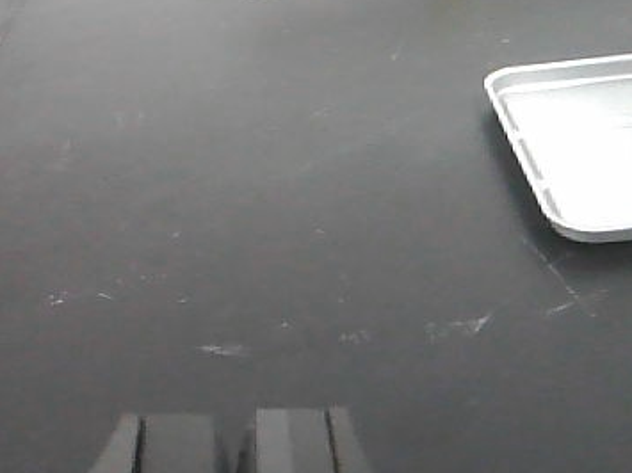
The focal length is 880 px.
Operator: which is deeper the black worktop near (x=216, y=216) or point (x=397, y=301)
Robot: The black worktop near (x=216, y=216).
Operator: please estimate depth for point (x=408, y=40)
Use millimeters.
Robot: 525 mm.
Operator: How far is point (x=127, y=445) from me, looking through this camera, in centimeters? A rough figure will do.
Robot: 10 cm.
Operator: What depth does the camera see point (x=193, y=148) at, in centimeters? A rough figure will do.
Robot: 45 cm.
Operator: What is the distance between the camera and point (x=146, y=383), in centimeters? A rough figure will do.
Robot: 31 cm.
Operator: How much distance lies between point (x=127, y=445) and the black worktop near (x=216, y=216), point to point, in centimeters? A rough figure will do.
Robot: 29 cm.
